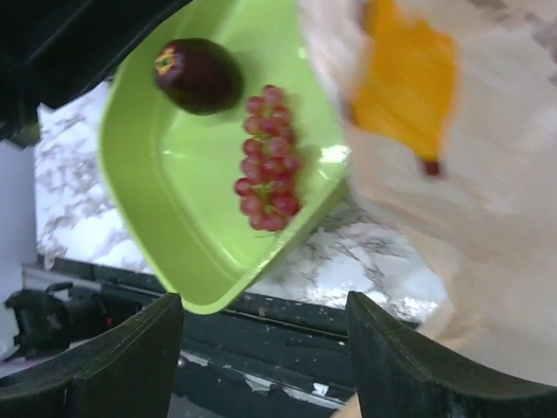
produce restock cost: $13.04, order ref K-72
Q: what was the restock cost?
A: $13.04
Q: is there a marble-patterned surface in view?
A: Yes, a white and grey marbled surface is visible.
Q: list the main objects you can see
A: green tray, red grapes, dark oval fruit, pale crumpled bag-like item, black gripper
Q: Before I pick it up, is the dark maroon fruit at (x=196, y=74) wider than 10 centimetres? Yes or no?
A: No
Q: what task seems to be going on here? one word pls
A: Bagging
